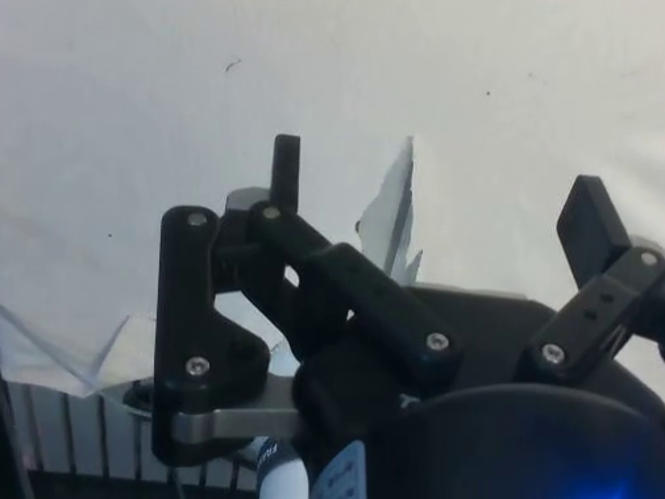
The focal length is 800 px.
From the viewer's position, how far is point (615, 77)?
24.47 inches

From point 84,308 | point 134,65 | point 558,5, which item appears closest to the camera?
point 558,5

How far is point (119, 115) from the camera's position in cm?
65.9

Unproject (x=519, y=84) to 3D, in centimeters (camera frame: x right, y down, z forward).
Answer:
(14.5, -12.7, 62.9)

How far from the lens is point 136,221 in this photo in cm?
73.3

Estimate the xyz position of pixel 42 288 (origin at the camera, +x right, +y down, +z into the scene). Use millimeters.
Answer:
(-287, 39, 794)

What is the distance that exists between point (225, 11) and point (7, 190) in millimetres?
269

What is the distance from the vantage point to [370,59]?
619 mm

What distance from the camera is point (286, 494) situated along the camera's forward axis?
68.0cm

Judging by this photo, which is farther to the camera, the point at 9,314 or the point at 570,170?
the point at 9,314

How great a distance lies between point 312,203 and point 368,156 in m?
0.070

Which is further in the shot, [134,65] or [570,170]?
[570,170]

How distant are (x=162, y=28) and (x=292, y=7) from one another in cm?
10.0

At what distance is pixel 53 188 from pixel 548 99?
0.427m

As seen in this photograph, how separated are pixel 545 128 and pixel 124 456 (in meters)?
0.651

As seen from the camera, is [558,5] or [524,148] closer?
[558,5]

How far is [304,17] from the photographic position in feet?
1.966

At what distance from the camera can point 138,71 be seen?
0.633 metres

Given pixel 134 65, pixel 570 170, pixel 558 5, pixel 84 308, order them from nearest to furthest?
1. pixel 558 5
2. pixel 134 65
3. pixel 570 170
4. pixel 84 308

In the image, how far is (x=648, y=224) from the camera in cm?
71.1

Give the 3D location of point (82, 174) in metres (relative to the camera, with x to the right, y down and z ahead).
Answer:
(-0.217, -0.065, 0.700)

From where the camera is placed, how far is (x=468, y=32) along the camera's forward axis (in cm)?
60.2

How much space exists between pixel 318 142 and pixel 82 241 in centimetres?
25.0
